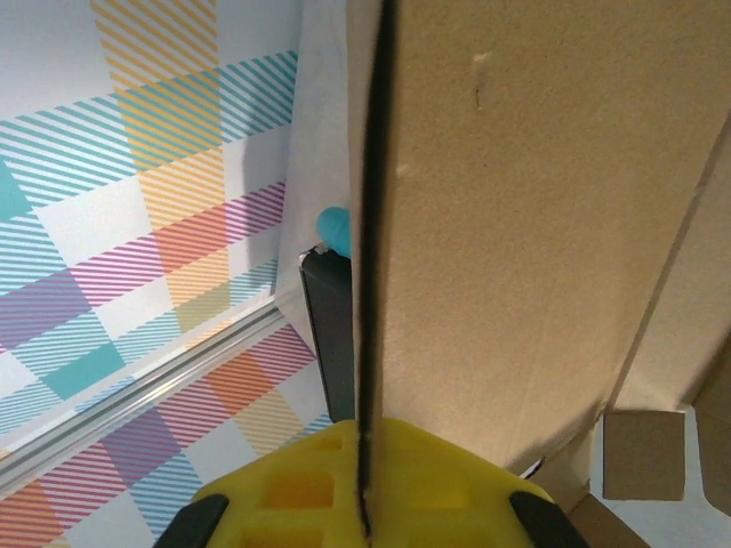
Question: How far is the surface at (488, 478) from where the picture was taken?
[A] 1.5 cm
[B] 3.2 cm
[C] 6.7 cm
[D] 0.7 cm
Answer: C

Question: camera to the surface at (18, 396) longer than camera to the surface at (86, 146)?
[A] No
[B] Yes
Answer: B

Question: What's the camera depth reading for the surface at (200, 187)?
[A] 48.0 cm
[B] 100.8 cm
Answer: A

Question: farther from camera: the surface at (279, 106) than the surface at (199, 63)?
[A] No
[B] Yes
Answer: B

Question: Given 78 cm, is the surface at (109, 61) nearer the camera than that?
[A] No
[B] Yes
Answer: B

